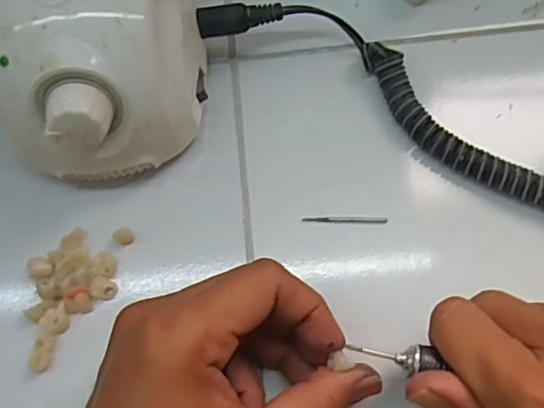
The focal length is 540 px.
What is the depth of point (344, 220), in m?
0.280
